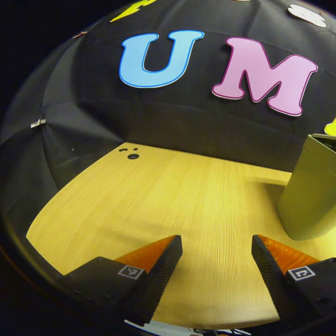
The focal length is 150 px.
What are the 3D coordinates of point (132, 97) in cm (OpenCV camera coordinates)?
(-17.6, -33.7, 57.6)

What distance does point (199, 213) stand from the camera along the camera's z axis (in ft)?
1.326

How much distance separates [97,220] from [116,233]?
0.260 ft

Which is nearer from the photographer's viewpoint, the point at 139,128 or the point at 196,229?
the point at 196,229

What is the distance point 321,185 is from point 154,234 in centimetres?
41.1

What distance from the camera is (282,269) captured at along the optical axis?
0.056 meters

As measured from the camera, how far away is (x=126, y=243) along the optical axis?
31.5cm

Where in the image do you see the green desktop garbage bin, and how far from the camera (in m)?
[322,196], 0.176 m

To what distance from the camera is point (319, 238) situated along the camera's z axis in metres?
0.231

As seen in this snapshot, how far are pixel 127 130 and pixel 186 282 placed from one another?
0.721 m

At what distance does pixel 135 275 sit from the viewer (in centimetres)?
7.0

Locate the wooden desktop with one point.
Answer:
(159,200)

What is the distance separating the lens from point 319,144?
0.196 meters

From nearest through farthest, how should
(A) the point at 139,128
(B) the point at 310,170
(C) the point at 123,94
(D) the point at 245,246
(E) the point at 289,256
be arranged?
(E) the point at 289,256 < (B) the point at 310,170 < (D) the point at 245,246 < (C) the point at 123,94 < (A) the point at 139,128

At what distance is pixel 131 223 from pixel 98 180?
0.859 feet

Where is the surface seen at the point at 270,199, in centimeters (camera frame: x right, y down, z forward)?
(36.5, 13.0, 43.6)

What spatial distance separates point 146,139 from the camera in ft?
2.394

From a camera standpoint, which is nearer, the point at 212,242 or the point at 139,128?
the point at 212,242

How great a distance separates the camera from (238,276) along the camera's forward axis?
216mm
